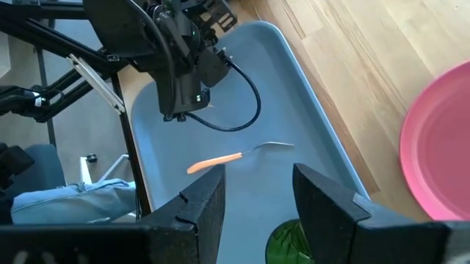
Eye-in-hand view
Q: how much further forward from the gripper tips to the orange-tan handle
Options: 30.6 centimeters | 49.3 centimeters
A: 30.6 centimeters
Q: Checking alignment with the orange-tan handle: does the arm go left or right?
Options: left | right
A: left
Q: Distance the end effector must still advance to come level with the grey-blue tray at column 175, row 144?
Options: 34.9 centimeters | 15.5 centimeters | 10.3 centimeters | 23.3 centimeters
A: 34.9 centimeters
Q: How far back from the lens is the pink-red plate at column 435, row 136?
Options: 8.3 centimeters | 32.3 centimeters | 63.7 centimeters | 16.3 centimeters
A: 32.3 centimeters
Q: Would you say the grey-blue tray is left or right of the gripper?
Options: left | right
A: left
